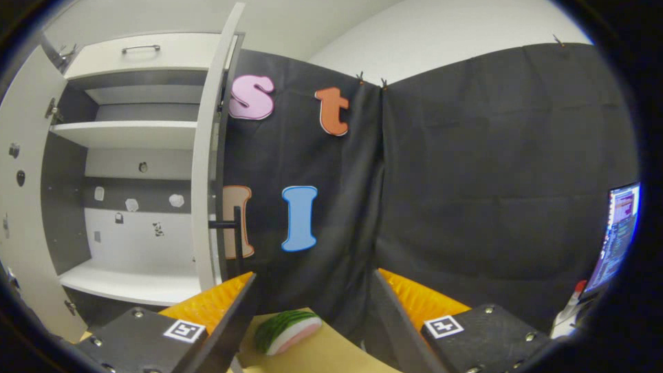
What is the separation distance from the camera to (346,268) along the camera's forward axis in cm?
109.3

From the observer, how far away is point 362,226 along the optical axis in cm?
112.5

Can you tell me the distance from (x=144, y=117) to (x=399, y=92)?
3.936 feet

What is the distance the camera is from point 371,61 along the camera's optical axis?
4.378 feet

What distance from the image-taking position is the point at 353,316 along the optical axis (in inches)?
45.73

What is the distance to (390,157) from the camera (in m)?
1.121

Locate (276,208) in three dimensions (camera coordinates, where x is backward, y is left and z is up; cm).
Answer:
(-88.1, 22.6, -10.5)

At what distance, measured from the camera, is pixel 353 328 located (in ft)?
3.834

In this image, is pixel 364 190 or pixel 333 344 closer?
pixel 333 344

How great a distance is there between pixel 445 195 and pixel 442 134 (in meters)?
0.304

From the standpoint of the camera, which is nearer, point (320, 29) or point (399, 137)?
point (399, 137)

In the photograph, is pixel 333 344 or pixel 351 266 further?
pixel 351 266

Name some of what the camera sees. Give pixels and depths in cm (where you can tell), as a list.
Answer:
- toy watermelon slice (287, 330): 64.2 cm
- lit screen (617, 232)
- dark door handle (238, 237)
- wooden table (318, 371)

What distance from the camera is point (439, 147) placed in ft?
2.923

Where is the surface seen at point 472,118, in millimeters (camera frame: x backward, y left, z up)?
(-752, -594, 312)

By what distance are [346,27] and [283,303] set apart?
2522 mm

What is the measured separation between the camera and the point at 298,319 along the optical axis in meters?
0.701

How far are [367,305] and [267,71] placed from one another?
5.144 feet
